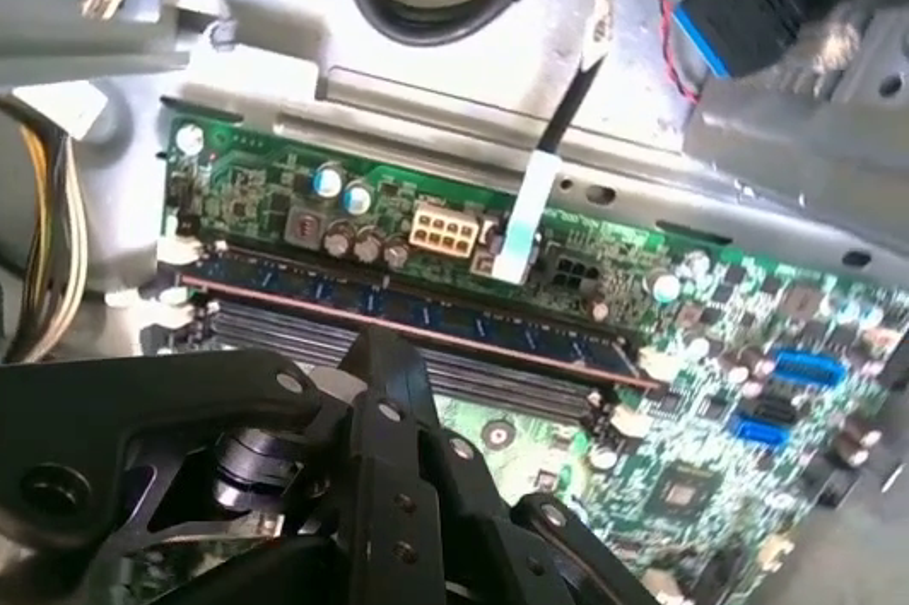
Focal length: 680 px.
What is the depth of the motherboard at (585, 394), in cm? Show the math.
Actual size ≈ 23.2 cm
Endpoints: (187, 265), (855, 482)
Size in pixels = √((855 − 187)² + (482 − 265)²) = 702 px
Depth = focal length × actual size ÷ size in pixels = 680 × 23.2 ÷ 702 = 22.5 cm
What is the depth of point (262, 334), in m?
0.218
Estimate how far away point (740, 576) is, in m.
0.260
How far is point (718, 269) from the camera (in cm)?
20.8
